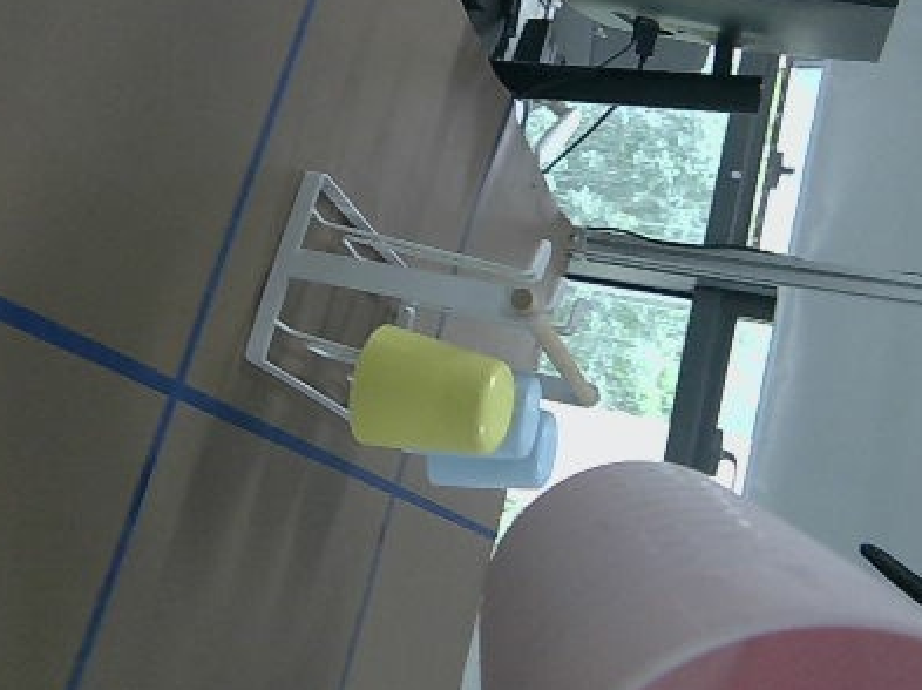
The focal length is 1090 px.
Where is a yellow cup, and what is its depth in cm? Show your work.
Location: (428, 397)
Opposite edges: (352, 381), (512, 405)
Apparent span = √((512 − 352)² + (405 − 381)²) = 162 px
Physical span ≈ 9.6 cm
Depth = focal length × physical span / apparent span = 1090 × 9.6 / 162 = 64.6 cm
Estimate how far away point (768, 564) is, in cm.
18.9
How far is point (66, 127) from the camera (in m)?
0.49
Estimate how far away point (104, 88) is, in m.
0.52
